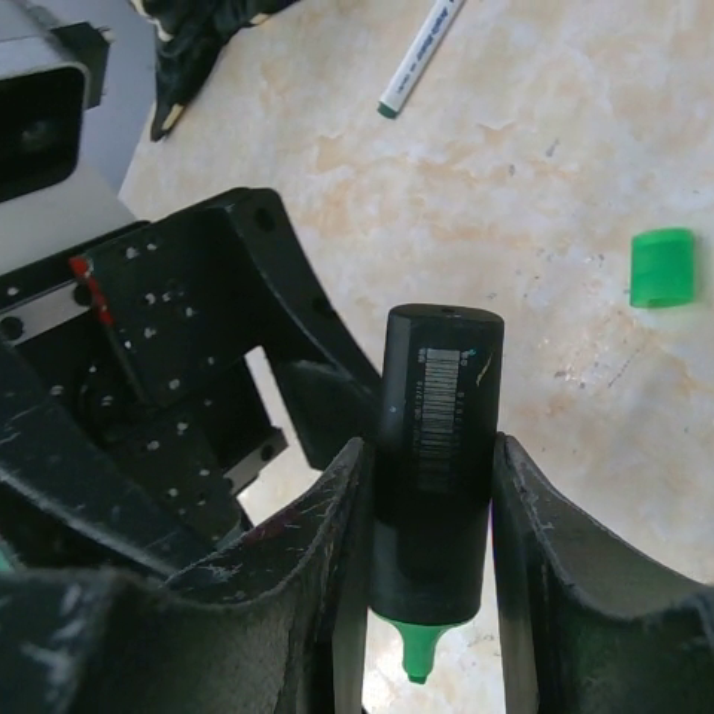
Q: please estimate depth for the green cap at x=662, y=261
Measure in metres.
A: approx. 0.269 metres
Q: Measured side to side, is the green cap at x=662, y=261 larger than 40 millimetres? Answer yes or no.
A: no
